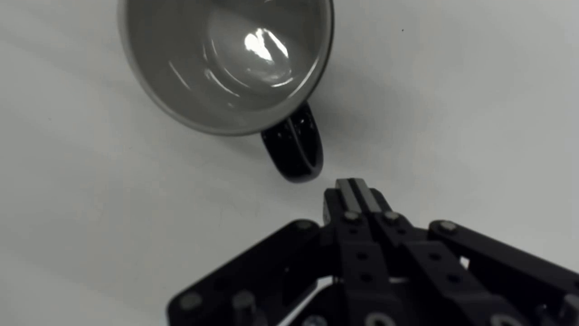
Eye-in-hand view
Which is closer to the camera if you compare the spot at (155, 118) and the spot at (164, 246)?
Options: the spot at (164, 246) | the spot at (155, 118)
the spot at (155, 118)
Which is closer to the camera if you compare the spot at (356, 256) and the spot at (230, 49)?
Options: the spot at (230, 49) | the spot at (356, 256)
the spot at (356, 256)
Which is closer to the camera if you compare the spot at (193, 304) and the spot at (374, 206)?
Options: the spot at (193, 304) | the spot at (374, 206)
the spot at (193, 304)
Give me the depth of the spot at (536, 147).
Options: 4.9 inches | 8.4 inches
8.4 inches
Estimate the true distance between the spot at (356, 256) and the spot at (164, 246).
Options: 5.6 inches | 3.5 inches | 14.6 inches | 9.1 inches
9.1 inches
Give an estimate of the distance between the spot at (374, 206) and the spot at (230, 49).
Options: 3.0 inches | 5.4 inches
5.4 inches
